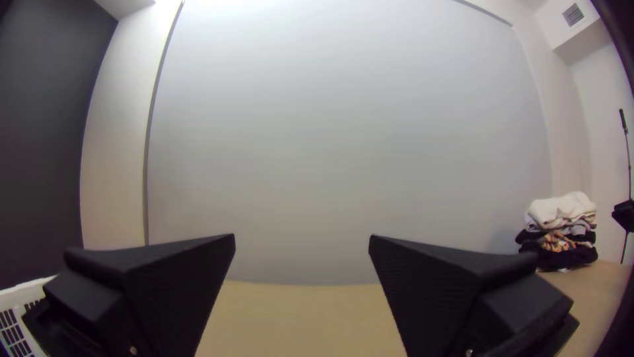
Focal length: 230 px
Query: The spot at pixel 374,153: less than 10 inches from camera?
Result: no
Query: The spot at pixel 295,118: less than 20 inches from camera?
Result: no
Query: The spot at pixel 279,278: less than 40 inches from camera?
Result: yes
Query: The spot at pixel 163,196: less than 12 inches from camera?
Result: no
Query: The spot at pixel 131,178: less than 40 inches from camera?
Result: yes
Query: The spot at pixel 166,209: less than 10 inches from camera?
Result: no
